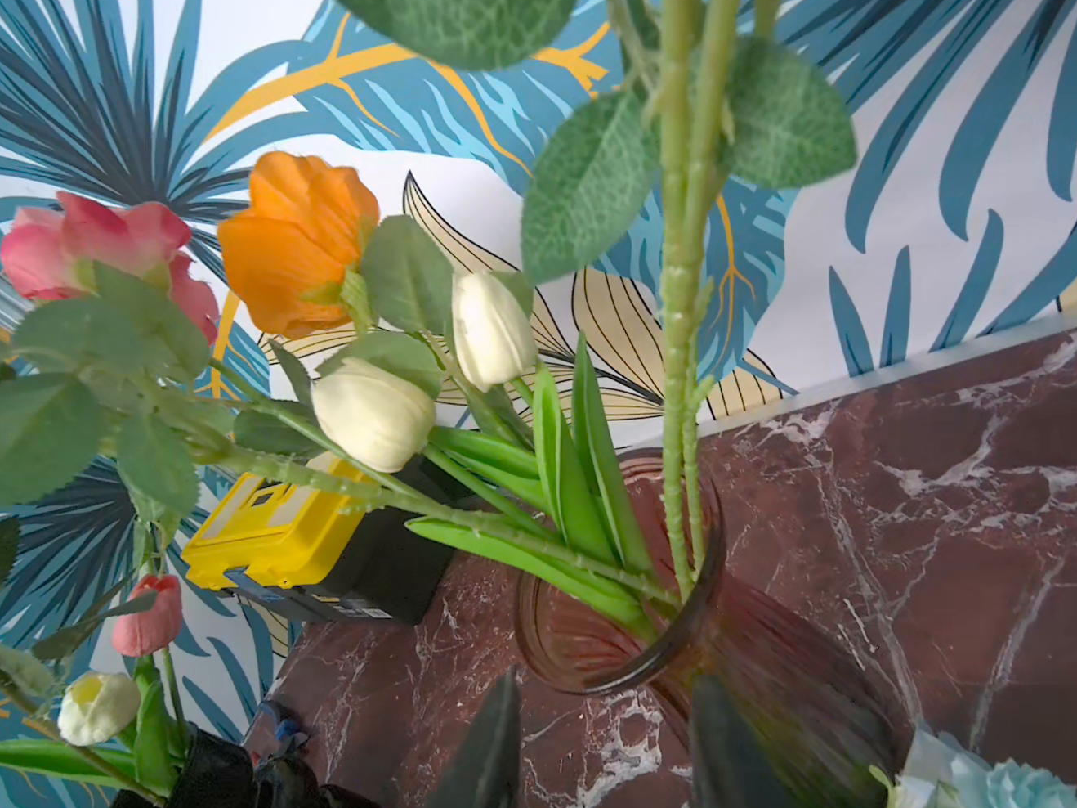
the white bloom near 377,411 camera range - 21 cm
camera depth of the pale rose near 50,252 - 24 cm
